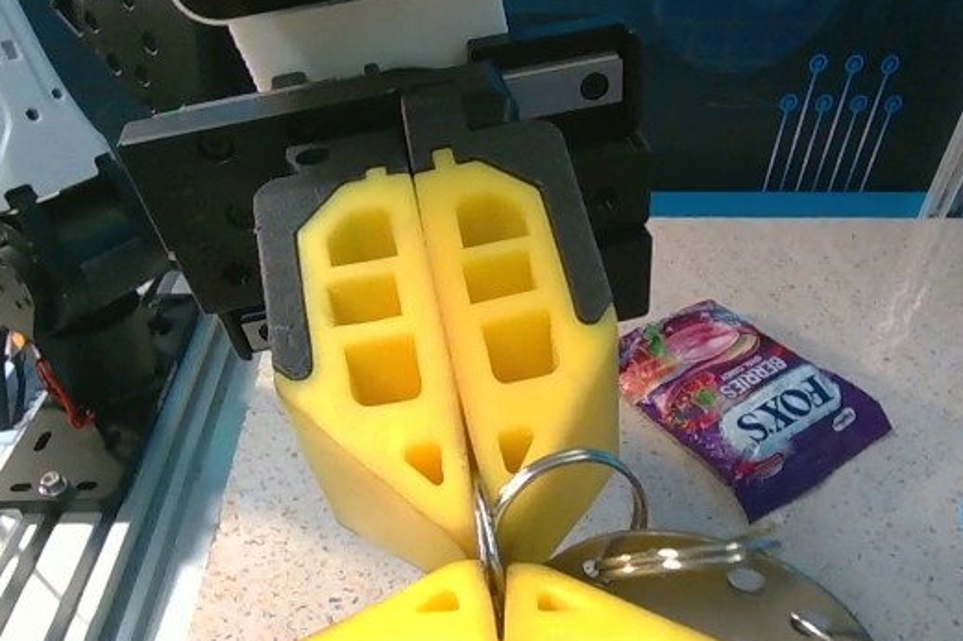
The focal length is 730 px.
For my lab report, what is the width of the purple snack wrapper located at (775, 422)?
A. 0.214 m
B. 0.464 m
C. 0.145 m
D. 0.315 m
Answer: C
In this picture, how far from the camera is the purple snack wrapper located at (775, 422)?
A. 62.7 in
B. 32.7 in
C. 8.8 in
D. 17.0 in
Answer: D
